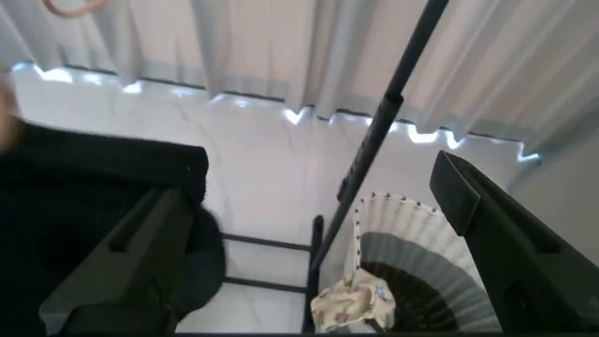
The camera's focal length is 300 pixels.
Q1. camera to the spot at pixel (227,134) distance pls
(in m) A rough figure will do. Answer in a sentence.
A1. The distance from the camera to the spot at pixel (227,134) is 1.30m.

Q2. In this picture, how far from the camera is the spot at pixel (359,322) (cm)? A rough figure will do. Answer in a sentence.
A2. Looking through the camera, the spot at pixel (359,322) is about 53cm away.

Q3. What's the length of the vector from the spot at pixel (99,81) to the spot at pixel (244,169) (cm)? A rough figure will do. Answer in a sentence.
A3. The segment joining the spot at pixel (99,81) and the spot at pixel (244,169) has a length of 81cm.

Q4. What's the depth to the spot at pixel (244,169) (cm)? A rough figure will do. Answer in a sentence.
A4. The estimated depth of the spot at pixel (244,169) from the camera is 122cm.

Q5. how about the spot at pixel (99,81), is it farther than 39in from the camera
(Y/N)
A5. Y

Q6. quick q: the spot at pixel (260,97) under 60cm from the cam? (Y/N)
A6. N

